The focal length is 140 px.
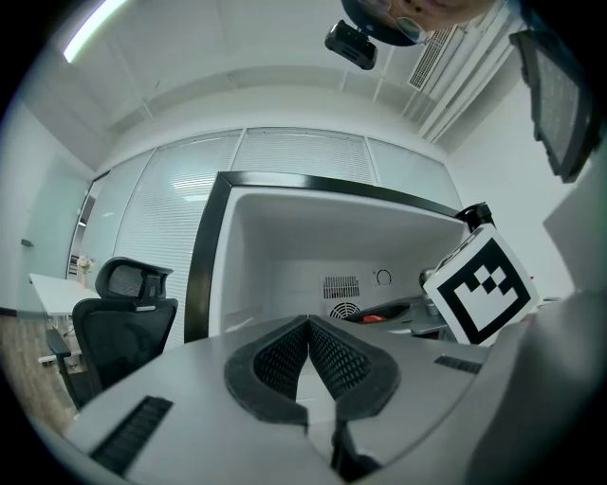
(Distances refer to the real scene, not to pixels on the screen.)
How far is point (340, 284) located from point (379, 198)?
222 millimetres

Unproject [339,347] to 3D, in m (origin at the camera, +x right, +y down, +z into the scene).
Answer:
(0.019, 0.058, 0.070)

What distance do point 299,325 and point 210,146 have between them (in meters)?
1.46

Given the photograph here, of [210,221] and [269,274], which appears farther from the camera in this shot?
[269,274]

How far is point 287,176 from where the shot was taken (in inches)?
5.07

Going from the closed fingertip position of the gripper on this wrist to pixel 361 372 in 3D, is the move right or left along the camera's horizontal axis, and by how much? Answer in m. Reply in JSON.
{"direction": "right", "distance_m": 0.018}

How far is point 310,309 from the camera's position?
287mm

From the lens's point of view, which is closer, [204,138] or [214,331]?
[214,331]

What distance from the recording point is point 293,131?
1.01 m

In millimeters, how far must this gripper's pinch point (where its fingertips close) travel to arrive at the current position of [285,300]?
193

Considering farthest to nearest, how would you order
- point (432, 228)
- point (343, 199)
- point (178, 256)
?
point (178, 256) → point (432, 228) → point (343, 199)

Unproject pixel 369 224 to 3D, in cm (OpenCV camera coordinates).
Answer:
(8.0, -2.5, 17.2)

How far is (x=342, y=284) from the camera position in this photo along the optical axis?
31.3 centimetres

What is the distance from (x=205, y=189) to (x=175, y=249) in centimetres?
43.4

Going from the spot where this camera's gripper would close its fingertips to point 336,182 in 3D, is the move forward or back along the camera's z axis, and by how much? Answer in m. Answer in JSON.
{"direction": "forward", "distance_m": 0.026}

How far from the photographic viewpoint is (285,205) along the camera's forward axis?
0.455 feet

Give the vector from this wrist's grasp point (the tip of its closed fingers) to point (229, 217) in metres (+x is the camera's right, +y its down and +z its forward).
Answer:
(-0.077, -0.078, 0.011)

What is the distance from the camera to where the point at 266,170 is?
0.89 meters

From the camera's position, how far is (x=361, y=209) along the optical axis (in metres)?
0.15

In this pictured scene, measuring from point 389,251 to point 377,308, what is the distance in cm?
13.2

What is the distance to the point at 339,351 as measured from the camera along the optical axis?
6.9cm

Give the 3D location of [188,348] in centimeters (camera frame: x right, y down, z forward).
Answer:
(-6.2, 5.5, 5.3)

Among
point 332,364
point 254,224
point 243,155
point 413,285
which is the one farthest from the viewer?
point 243,155

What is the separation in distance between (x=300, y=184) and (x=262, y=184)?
3.6 cm

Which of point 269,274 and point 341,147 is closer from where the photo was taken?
point 269,274

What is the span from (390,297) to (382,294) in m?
0.02

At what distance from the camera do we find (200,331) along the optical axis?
0.09 m
